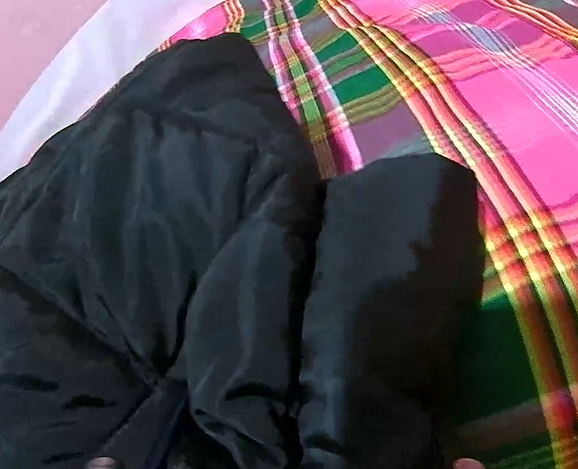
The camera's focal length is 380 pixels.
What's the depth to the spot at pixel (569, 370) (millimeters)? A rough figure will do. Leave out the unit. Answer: 81
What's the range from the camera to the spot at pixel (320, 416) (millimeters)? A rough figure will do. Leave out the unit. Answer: 85
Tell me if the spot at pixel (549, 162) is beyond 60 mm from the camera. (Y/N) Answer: Y
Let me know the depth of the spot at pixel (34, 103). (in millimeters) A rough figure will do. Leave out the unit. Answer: 678
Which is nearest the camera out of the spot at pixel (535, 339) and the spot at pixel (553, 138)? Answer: spot at pixel (535, 339)
